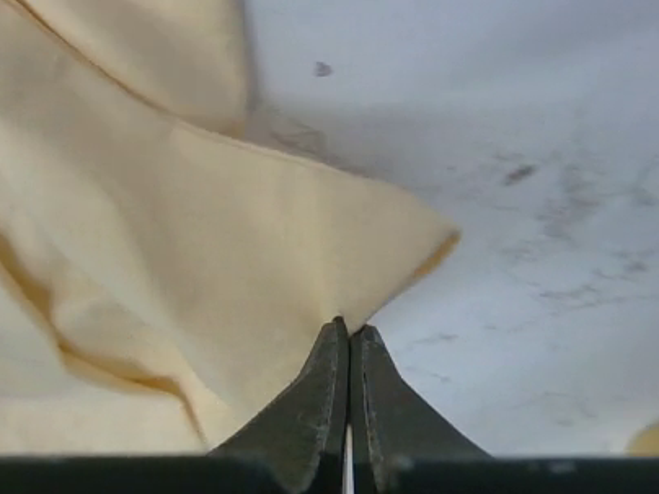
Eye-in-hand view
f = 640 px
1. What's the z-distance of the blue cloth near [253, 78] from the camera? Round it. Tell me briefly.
I can't spot any blue cloth.
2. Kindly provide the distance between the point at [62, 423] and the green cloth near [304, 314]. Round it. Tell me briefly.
There isn't a green cloth in this view.
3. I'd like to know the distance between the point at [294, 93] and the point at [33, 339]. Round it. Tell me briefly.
About 16 cm.
